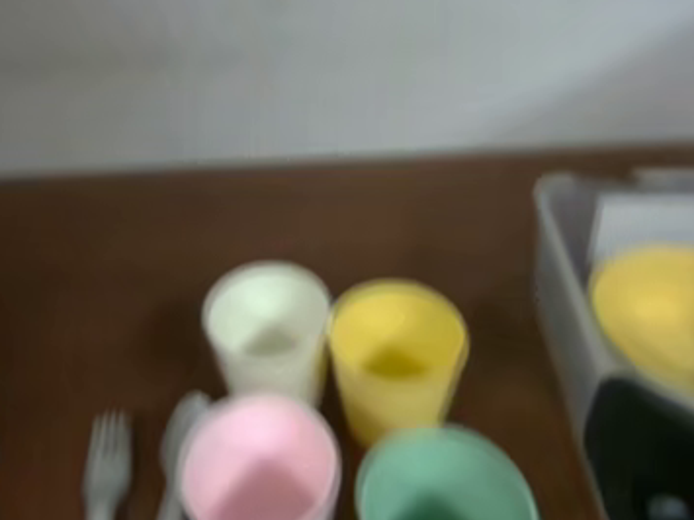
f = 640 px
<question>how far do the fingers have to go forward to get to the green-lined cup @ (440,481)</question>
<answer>15.4 cm from the fingertips.</answer>
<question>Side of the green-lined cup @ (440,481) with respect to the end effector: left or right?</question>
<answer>Easy: right.</answer>
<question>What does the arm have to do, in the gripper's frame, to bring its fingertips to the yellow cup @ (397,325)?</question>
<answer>Shift 6.6 cm right, 18.2 cm down and 25.1 cm forward.</answer>
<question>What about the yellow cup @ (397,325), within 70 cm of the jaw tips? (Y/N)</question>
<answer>Y</answer>
